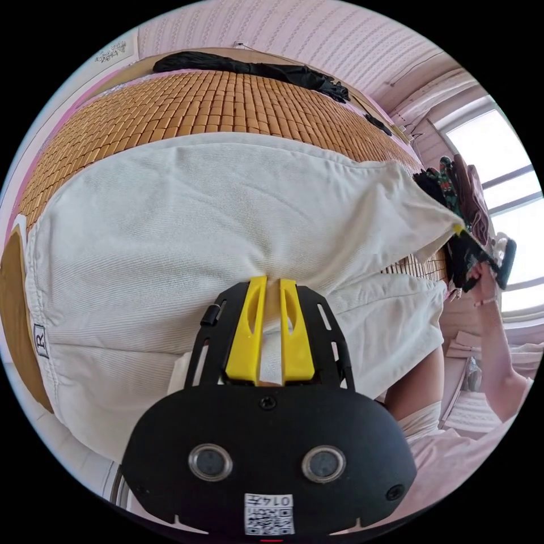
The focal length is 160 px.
closer to camera: the point at (413,323) or the point at (413,271)? Answer: point at (413,323)
Tell me if the point at (388,282) is nearer to the camera than 10 centimeters. Reply YES or NO. Answer: NO
camera to the point at (309,166) distance pls
I need it in cm. Answer: 23.4
How far does the point at (413,323) sit from the point at (297,163) in cm? Answer: 44.7
